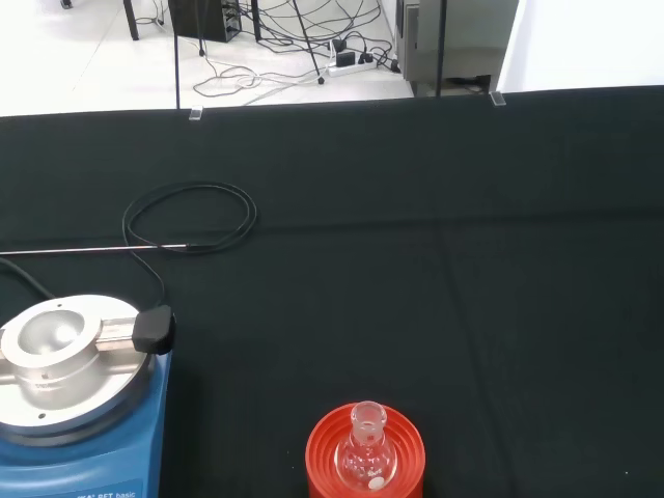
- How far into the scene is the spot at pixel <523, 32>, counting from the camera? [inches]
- 81.4in
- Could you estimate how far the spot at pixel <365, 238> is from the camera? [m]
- 0.780m
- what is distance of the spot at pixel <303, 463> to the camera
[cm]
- 54.9cm
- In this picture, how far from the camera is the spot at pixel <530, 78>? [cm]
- 206.0cm
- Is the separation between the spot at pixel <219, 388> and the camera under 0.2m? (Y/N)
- N
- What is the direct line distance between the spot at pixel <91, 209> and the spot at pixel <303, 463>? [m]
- 0.476m
